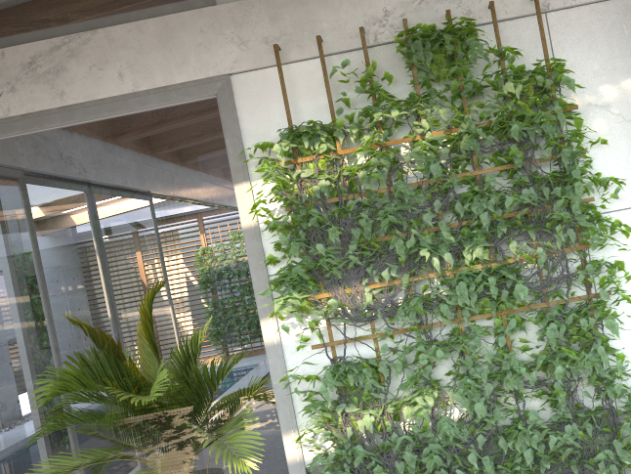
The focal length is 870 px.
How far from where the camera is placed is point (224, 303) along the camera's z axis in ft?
13.8

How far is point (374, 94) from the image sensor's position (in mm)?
3943

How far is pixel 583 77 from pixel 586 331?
3.89 ft

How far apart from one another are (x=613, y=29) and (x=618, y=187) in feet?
2.53

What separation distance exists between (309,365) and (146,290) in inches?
34.1

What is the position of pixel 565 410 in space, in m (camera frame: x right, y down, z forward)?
(1.14, 0.79, 3.85)

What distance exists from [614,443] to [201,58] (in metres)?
2.61

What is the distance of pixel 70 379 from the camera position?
4281 mm

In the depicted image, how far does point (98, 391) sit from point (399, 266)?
160 cm

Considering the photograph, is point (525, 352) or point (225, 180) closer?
point (525, 352)

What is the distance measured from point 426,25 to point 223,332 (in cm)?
172

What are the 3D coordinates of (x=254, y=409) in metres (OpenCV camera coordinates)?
(-0.29, 0.84, 4.18)

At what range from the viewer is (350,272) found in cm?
396

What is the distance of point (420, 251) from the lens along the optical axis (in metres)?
3.80

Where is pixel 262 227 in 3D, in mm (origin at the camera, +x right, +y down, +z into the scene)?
(-251, -45, 4160)

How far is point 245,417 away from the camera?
13.7 ft

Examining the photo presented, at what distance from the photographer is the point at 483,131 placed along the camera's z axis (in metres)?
3.89

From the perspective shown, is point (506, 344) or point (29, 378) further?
point (29, 378)

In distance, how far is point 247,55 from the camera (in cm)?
413

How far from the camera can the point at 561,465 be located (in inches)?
153

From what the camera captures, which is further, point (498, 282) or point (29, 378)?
point (29, 378)
